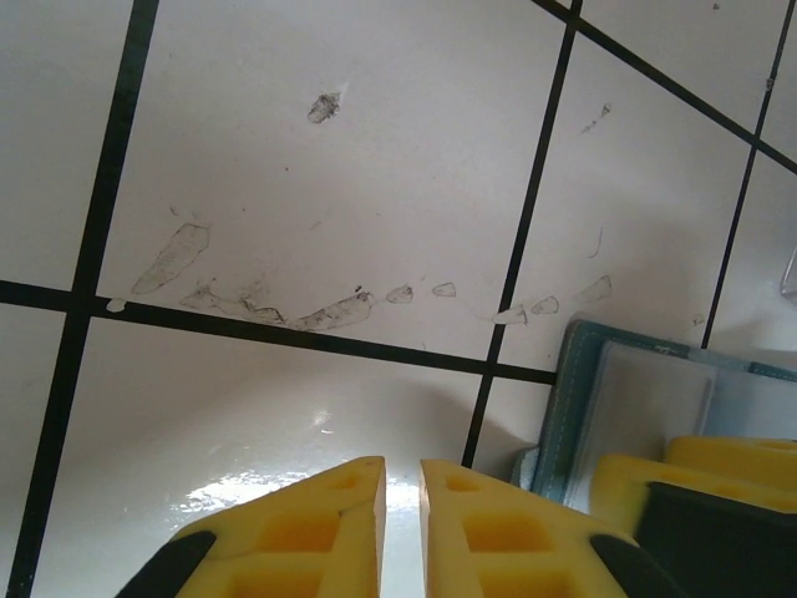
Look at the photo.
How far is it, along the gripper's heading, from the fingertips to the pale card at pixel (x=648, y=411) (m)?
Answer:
0.064 m.
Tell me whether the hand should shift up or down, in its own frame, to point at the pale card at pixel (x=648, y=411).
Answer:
Down.
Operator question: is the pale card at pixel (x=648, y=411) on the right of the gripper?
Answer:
Yes.
